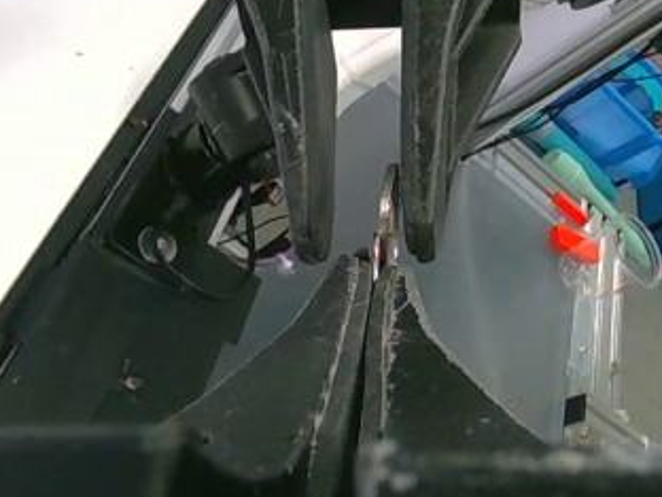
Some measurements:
Query: How far apart are point <217, 45> and point <170, 245> in real space, point to point, in cm?
Result: About 21.9 centimetres
Query: Report the depth value at point <423, 294>. Use cm.
Result: About 81.0 centimetres
Query: How much farther away does point <624, 326> sit than point <223, 128>, in cm?
Result: About 42.9 centimetres
Query: If I'm looking through this camera, how far away is point <374, 376>, in cm?
Result: About 9.5 centimetres
Query: What depth would a depth sensor at the camera report for point <217, 45>, in cm?
Result: About 75.7 centimetres
Query: distance from camera to point <170, 245>, in cm?
Result: About 63.5 centimetres
